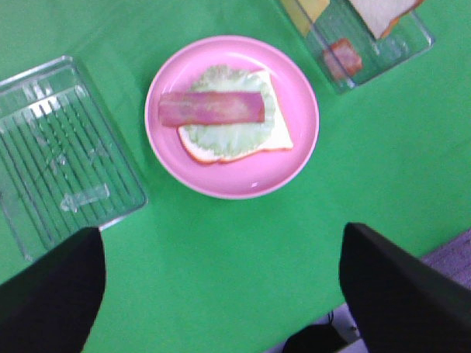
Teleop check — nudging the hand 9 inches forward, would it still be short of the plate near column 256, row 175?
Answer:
Yep.
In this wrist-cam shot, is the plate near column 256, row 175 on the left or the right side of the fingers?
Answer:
Right.
